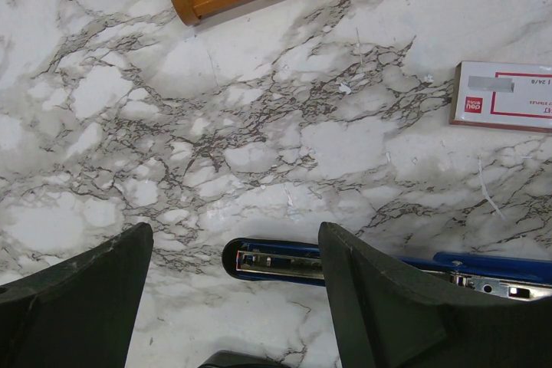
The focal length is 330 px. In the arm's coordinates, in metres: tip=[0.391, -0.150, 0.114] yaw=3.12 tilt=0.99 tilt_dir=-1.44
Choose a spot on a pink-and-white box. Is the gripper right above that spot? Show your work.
Pink-and-white box: at (510, 96)
Going straight down, the gripper lands at: (271, 226)
Error right in the image ~ 0.154 m
Error up in the image ~ 0.080 m
Image right, in the arm's axes = (cos(yaw), sin(yaw)) = (cos(3.12), sin(3.12)) = (-1.000, 0.022)
Image up, in the arm's axes = (-sin(yaw), cos(yaw)) = (-0.022, -1.000)
Move = error right * image right + error up * image up = 0.154 * (-1.000, 0.022) + 0.080 * (-0.022, -1.000) = (-0.156, -0.077) m
Target = tip + move = (0.391, -0.150) + (-0.156, -0.077) = (0.235, -0.227) m
Length of the move = sqrt((-0.156)**2 + (-0.077)**2) = 0.174 m
Lined up (within 0.02 m)? 0.174 >= 0.02, so no
